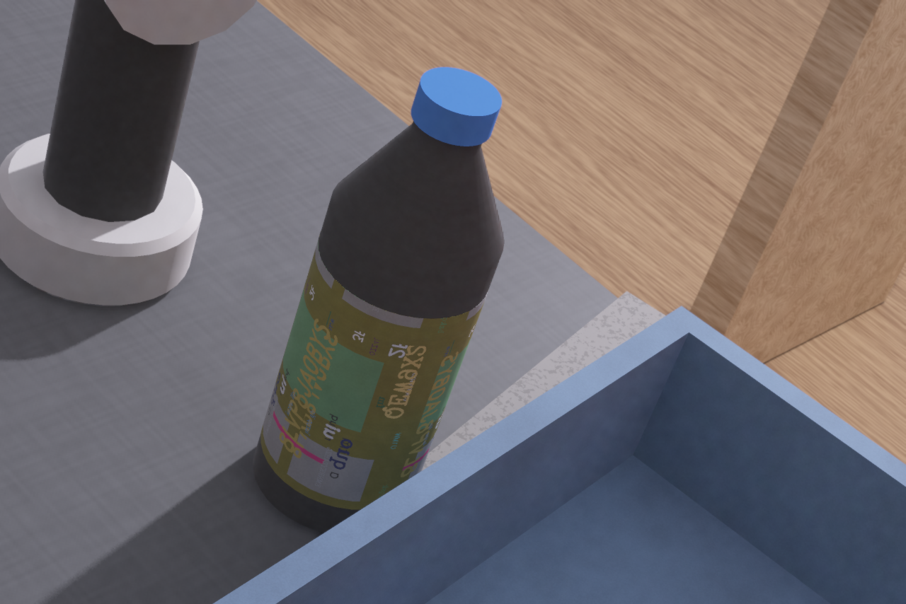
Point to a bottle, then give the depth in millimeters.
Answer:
(386, 310), 715 millimeters

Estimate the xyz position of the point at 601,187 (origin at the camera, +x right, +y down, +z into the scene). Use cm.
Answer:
(18.5, -14.3, 245.5)

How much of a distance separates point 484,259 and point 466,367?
18.3 cm

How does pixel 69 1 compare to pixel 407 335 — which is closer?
pixel 407 335

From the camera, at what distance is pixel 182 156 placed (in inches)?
37.82

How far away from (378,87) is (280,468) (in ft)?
5.732

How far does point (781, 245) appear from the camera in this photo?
206.9 centimetres

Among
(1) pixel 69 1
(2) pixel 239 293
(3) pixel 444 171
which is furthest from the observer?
(1) pixel 69 1

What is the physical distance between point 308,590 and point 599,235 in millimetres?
1731

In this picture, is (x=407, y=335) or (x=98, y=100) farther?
(x=98, y=100)

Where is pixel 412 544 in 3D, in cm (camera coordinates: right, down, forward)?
(-1.5, 8.8, 71.3)

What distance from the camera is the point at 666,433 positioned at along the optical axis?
0.853 m

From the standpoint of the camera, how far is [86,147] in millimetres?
825

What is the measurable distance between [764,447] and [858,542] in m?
0.054

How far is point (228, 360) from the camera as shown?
85.2 cm

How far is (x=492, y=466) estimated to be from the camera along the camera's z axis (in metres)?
0.732

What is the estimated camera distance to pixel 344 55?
2.528 m

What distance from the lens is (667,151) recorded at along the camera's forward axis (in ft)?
8.416
